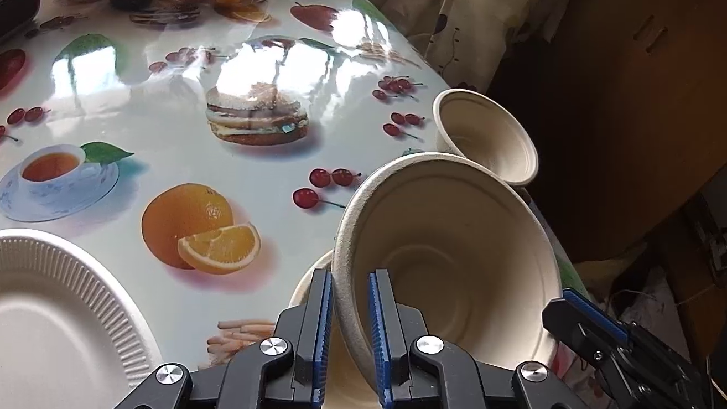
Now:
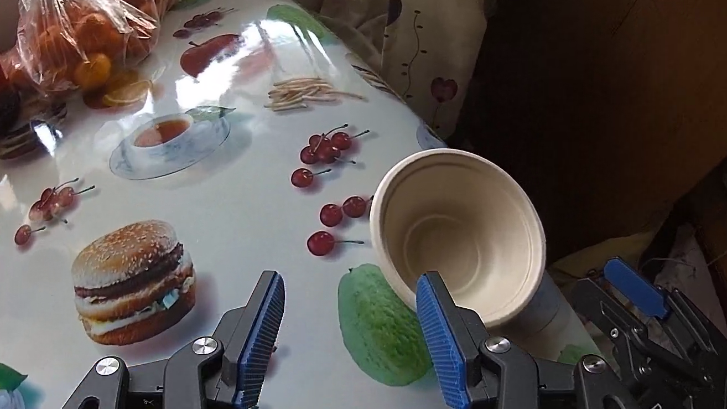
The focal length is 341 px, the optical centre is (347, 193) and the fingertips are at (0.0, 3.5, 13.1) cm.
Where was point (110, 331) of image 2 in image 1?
[235, 134]
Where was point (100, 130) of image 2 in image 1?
[231, 29]
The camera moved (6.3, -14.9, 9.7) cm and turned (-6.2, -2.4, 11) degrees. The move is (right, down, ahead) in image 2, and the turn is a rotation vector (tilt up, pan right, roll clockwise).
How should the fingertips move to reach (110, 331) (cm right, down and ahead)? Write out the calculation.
Same point in image 1: (235, 134)
Lens distortion: too large to triangulate
Estimated depth ≈ 17.0 cm
Right of the camera ≈ -15.5 cm
Down from the camera ≈ 9.0 cm
From the fingertips = (right, down, depth) − fingertips = (-15.5, 9.0, 17.0) − (0.0, 3.5, 13.1) = (-15.5, 5.5, 3.9) cm
Between the fingers? no
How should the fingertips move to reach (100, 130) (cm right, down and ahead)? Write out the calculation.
Same point in image 1: (231, 29)
Lens distortion: too large to triangulate
Estimated depth ≈ 24.7 cm
Right of the camera ≈ -22.4 cm
Down from the camera ≈ -5.7 cm
From the fingertips = (right, down, depth) − fingertips = (-22.4, -5.7, 24.7) − (0.0, 3.5, 13.1) = (-22.4, -9.2, 11.6) cm
Between the fingers? no
